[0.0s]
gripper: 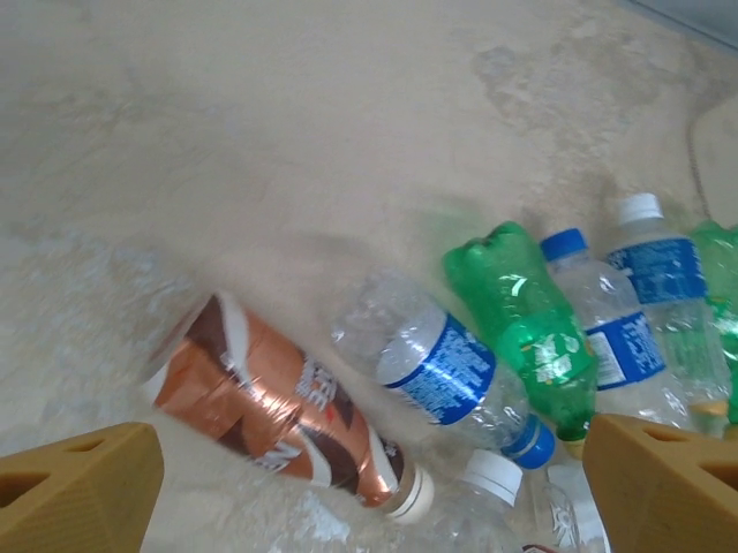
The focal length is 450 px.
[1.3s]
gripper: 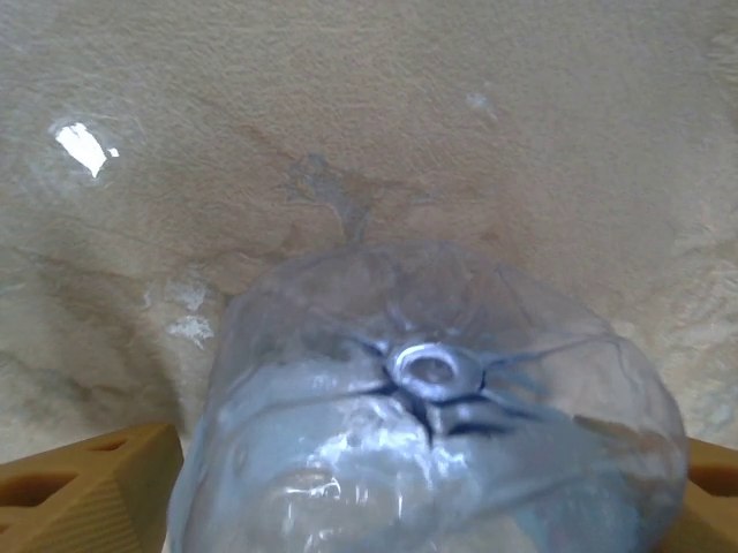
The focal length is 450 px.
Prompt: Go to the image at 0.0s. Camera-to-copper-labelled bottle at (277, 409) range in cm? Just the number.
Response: 19.6

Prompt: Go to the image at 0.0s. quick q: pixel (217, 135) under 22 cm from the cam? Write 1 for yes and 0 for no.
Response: 0

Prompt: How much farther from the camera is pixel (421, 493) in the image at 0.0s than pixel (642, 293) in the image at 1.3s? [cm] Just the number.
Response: 14.2

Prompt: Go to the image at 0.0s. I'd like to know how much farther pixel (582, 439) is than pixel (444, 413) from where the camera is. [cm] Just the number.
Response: 3.8

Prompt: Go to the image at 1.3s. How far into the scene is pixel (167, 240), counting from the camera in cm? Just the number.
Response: 7.7

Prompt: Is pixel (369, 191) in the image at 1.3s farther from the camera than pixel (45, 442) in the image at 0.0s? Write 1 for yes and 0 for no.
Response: 0

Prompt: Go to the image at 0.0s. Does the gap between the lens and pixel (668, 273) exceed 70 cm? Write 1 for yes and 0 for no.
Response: 0

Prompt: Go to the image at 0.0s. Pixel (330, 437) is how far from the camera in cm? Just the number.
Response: 20.7

